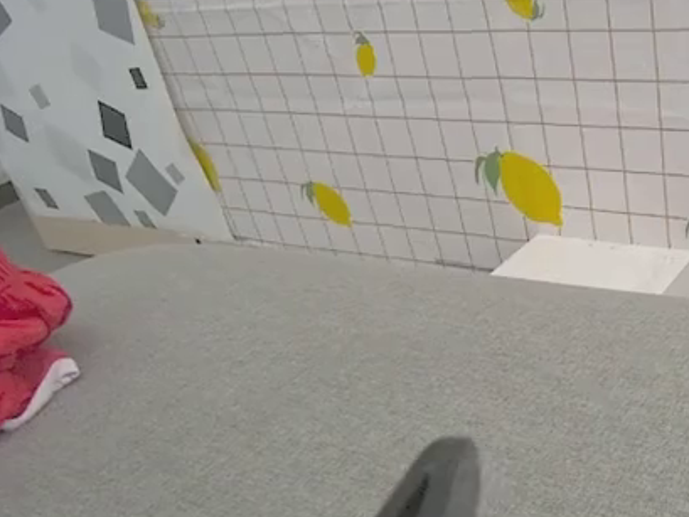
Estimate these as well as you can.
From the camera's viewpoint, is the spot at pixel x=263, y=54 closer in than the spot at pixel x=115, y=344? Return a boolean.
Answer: False
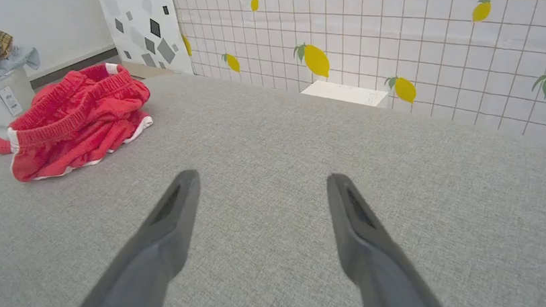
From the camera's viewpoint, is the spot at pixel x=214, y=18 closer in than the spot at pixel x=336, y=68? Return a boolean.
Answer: False
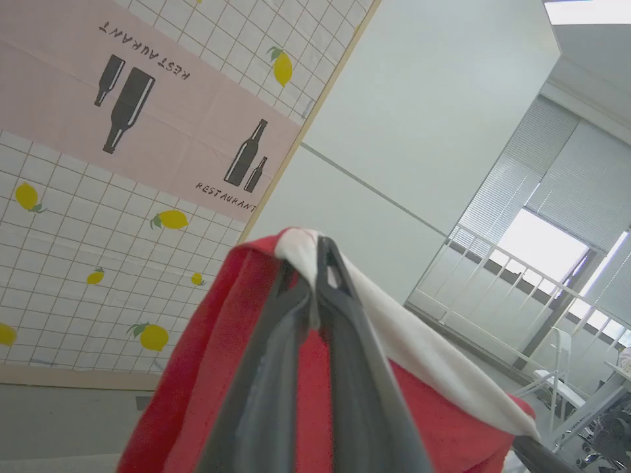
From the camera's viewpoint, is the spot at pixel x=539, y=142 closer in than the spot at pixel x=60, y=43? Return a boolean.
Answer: False
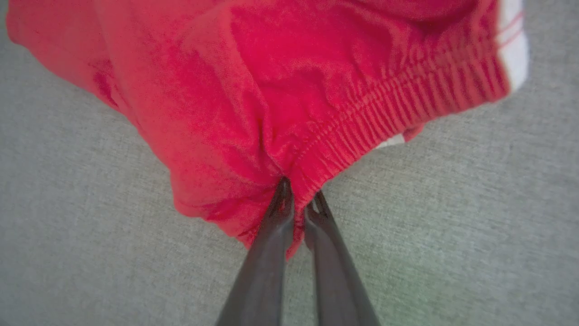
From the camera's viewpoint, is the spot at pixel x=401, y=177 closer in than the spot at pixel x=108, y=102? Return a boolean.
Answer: True
